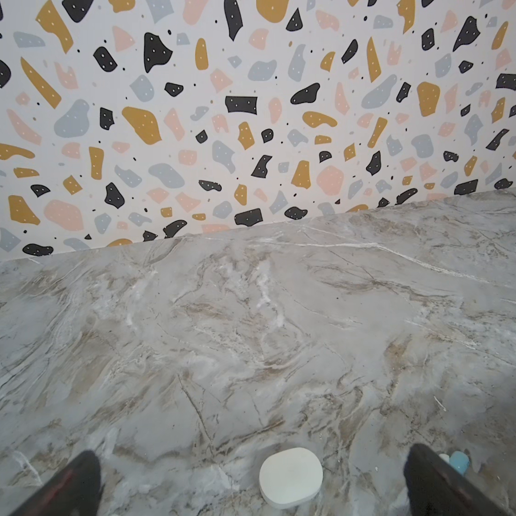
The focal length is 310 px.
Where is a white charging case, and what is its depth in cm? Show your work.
Position in the image: (290, 477)
Edge pixels: (260, 488), (322, 467)
Apparent size = √((322 − 260)² + (488 − 467)²) = 65 px
Actual size ≈ 5.9 cm
Distance = focal length × actual size ÷ apparent size = 310 × 5.9 ÷ 65 = 28.1 cm
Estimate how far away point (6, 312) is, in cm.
46.1
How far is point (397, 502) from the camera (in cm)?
28.6
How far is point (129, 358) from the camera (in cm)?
40.1
